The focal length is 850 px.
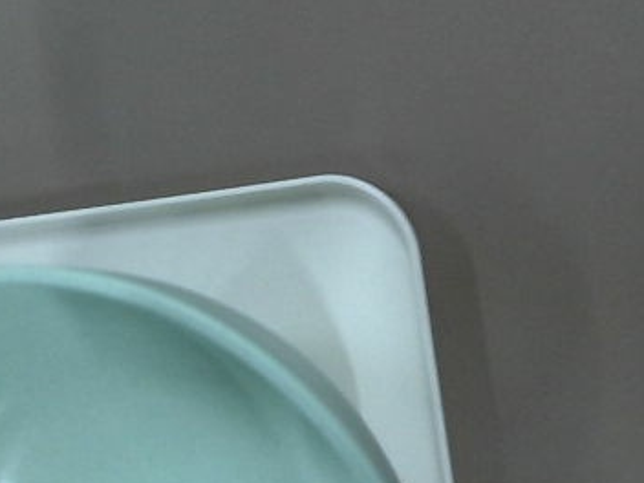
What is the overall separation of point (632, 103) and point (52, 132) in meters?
0.246

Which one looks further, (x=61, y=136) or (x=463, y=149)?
(x=61, y=136)

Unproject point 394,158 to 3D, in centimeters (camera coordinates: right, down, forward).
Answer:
(2.7, -3.2, 32.0)

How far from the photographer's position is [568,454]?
12.11 inches

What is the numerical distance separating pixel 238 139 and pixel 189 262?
56 mm

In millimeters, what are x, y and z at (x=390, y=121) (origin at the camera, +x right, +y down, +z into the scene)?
(26, -46, 319)

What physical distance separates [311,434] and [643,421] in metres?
0.146

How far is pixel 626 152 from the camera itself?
0.287 meters

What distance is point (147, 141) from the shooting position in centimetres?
36.1

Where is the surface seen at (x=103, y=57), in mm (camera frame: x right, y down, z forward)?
(-95, -80, 365)

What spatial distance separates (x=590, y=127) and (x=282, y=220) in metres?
0.123

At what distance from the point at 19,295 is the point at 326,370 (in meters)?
0.159

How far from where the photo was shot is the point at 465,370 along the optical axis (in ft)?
1.045

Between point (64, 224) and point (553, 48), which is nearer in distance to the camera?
point (553, 48)

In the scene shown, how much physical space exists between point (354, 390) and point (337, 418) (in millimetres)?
144

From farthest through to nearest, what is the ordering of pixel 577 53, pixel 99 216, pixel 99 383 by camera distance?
pixel 99 216, pixel 577 53, pixel 99 383

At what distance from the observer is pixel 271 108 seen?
33.7 centimetres

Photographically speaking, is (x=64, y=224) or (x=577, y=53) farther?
(x=64, y=224)

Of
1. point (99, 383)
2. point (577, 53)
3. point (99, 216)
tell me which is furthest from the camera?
point (99, 216)

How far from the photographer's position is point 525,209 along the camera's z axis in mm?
303

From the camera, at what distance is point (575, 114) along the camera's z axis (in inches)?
11.50

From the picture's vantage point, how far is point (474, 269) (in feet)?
1.025

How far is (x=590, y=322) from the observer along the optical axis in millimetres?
299
